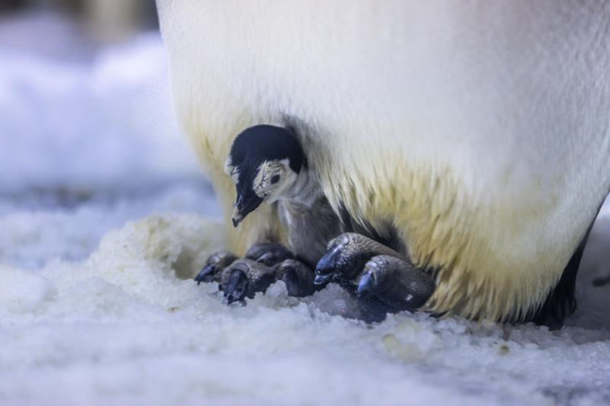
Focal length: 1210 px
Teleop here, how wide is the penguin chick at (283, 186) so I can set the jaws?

7.3 cm

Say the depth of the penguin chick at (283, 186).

93.0 cm

